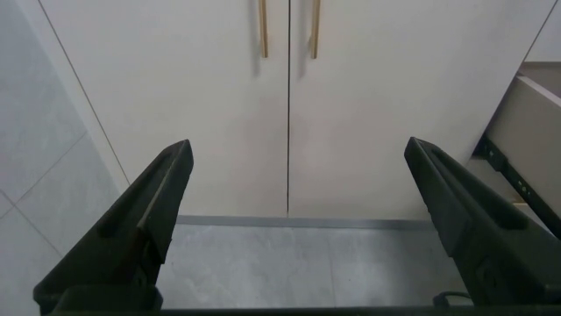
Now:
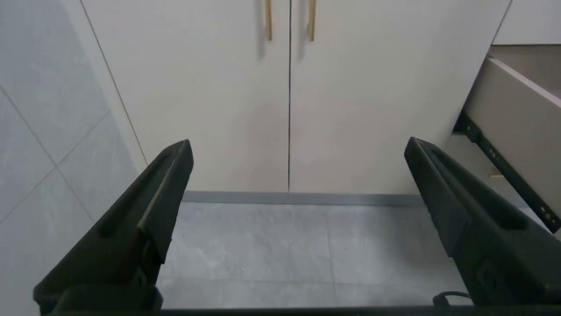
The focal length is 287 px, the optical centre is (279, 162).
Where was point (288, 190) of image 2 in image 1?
[287, 215]
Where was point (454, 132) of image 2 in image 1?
[474, 156]
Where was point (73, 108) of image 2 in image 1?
[37, 135]
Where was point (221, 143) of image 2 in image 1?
[212, 167]
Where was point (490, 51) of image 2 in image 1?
[521, 67]
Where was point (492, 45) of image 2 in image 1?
[524, 61]
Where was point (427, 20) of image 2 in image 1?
[449, 34]
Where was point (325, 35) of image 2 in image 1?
[330, 51]
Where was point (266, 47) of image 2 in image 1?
[261, 64]
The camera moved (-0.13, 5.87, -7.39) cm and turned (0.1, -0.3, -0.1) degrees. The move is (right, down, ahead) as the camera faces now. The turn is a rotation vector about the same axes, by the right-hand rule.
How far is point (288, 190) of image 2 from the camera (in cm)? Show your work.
In image 1: (287, 215)
Lens distortion: small
Without the rotation = (287, 215) rotated by (-0.1, 0.3, 0.1) degrees = (288, 216)
Disparity in y = 216 - 190 = 26 px
Pixels from centre = 216 - 162 = 54 px
Depth = (focal length · move down - pixels from centre · move ahead) / disparity = (287 · 5.87 - 54 · (-7.39)) / 26 = (1684.69 - (-399.06)) / 26 = 2083.75 / 26 = 80.1 cm
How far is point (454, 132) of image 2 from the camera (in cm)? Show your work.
In image 1: (474, 156)
Lens distortion: small
Without the rotation = (474, 156) rotated by (-0.1, 0.3, 0.1) degrees = (476, 157)
Disparity in y = 157 - 132 = 25 px
Pixels from centre = 157 - 162 = -5 px
Depth = (focal length · move down - pixels from centre · move ahead) / disparity = (287 · 5.87 - (-5) · (-7.39)) / 25 = (1684.69 - 36.95) / 25 = 1647.74 / 25 = 65.9 cm
